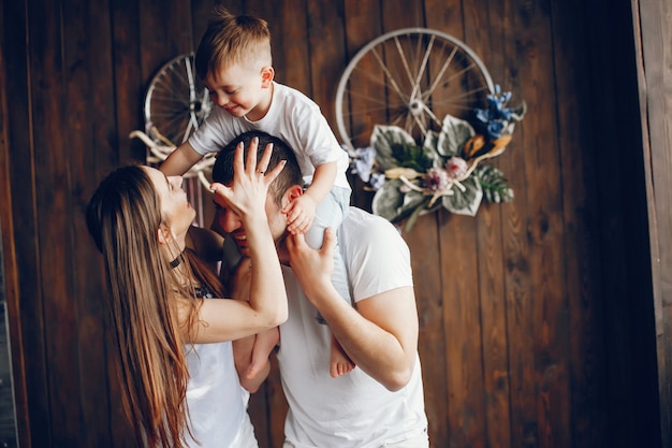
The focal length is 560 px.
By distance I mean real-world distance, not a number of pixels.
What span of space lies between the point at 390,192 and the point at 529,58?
86cm

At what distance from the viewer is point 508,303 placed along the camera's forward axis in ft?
8.19

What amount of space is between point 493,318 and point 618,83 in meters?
1.15

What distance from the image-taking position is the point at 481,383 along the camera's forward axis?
251 cm

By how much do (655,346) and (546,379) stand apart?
0.46 meters

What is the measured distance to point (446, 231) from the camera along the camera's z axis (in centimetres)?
246

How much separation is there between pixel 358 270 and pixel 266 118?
481 millimetres

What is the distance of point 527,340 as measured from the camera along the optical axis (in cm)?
250

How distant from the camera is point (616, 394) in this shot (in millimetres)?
2504

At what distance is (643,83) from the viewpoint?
89.6 inches

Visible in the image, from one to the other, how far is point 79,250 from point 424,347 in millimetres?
1586

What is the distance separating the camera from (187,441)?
1.42m

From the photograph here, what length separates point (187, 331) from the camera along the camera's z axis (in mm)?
1278

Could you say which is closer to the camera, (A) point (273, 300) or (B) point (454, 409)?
(A) point (273, 300)

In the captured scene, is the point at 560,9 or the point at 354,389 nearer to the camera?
the point at 354,389

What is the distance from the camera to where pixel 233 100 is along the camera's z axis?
1415 millimetres

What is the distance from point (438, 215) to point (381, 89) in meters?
0.60

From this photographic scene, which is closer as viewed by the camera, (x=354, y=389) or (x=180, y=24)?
(x=354, y=389)

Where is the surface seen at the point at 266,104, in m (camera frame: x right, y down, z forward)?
(-0.18, -0.32, 1.50)

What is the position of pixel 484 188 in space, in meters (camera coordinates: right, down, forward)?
(0.63, -0.15, 2.37)

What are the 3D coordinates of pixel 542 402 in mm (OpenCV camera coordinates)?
(930, 802, 2531)
